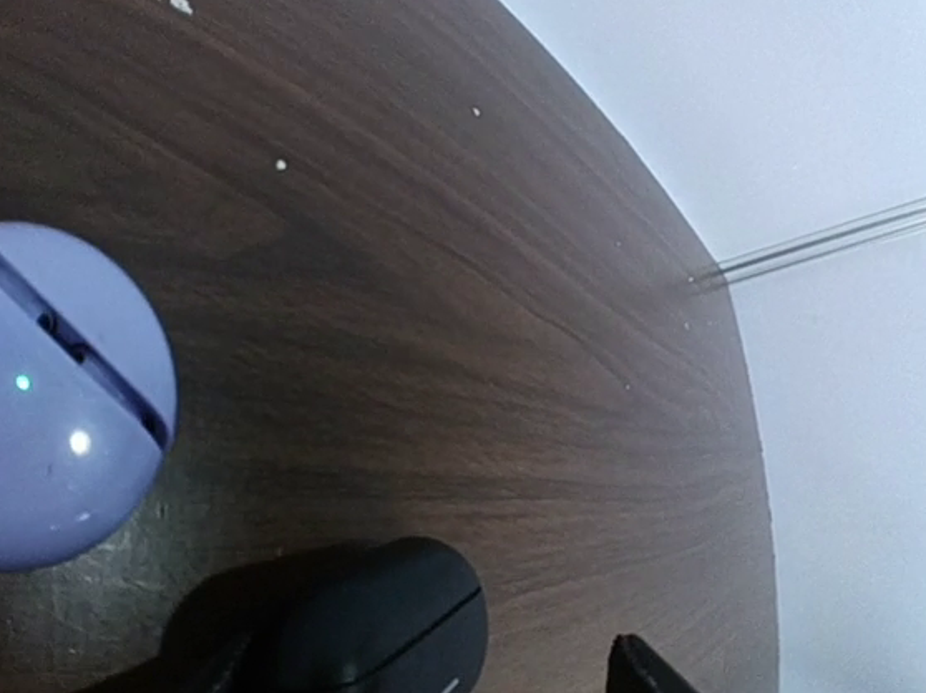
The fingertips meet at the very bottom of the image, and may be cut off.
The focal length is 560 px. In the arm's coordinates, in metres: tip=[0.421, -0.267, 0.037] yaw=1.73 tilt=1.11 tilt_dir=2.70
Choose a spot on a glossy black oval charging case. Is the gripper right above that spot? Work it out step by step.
Glossy black oval charging case: at (369, 663)
Spot straight below the gripper: (433, 667)
Offset right in the picture ≈ -0.016 m
Offset up in the picture ≈ 0.003 m
Picture right, in the arm's axes = (cos(yaw), sin(yaw)) = (cos(1.73), sin(1.73)) = (-0.159, 0.987)
Picture up, in the arm's axes = (-sin(yaw), cos(yaw)) = (-0.987, -0.159)
Move = offset right · picture right + offset up · picture up = -0.016 · (-0.159, 0.987) + 0.003 · (-0.987, -0.159) = (0.000, -0.016) m
Target = tip + move = (0.421, -0.267) + (0.000, -0.016) = (0.421, -0.283) m
Distance to move = √(0.000² + (-0.016)²) = 0.016 m
Lined up (within 0.02 m)? 0.016 < 0.02, so yes
